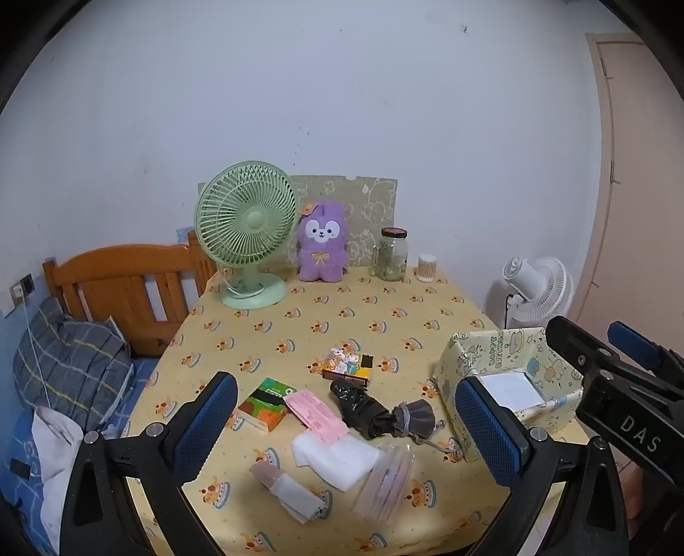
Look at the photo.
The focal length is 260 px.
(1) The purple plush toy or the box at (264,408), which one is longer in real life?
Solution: The purple plush toy
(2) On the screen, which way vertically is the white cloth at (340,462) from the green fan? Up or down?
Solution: Down
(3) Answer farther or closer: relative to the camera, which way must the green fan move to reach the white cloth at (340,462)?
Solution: Closer
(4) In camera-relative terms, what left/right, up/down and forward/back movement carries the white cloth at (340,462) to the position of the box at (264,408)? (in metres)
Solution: 0.100 metres to the left; 0.038 metres up; 0.060 metres forward
